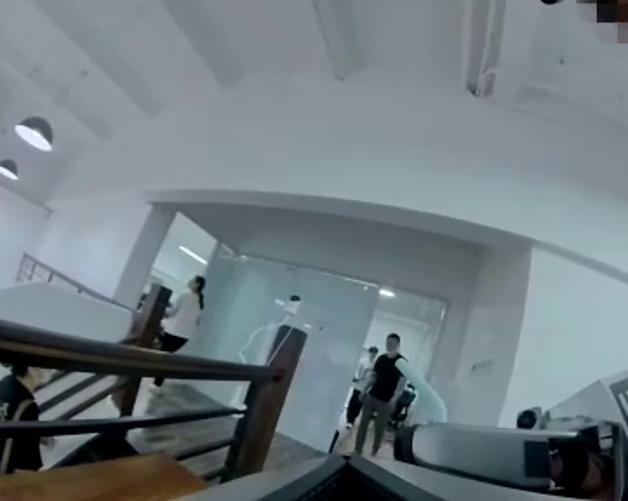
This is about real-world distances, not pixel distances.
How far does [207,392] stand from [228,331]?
1036 millimetres

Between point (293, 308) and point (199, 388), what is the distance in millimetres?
3313

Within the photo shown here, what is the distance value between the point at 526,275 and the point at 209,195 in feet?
8.41

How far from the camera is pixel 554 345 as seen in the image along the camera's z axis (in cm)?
101.7

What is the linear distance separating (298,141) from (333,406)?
3068 millimetres

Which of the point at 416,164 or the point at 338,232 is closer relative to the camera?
the point at 416,164

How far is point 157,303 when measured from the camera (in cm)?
215.8

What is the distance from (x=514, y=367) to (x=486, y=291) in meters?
1.45

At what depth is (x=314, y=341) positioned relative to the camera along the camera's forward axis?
3.54 meters

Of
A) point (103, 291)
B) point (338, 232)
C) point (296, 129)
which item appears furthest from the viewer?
point (338, 232)

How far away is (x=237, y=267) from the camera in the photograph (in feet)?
15.09

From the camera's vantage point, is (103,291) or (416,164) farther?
(103,291)

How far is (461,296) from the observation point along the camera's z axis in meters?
3.09

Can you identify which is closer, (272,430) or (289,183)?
(272,430)

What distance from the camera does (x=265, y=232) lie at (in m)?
4.45

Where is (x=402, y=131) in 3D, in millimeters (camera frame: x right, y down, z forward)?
(634, -919, 1931)

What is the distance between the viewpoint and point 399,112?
203.7 centimetres

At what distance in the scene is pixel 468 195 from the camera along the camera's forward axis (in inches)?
60.20

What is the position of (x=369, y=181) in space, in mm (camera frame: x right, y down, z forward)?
(365, -472, 1798)

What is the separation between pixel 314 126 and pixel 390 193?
1.00 metres

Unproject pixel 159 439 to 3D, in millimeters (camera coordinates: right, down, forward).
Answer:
(-1482, 1598, 1836)

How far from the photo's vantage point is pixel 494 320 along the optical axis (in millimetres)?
1676

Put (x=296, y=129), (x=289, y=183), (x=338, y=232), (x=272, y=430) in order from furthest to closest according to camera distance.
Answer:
(x=338, y=232), (x=296, y=129), (x=289, y=183), (x=272, y=430)
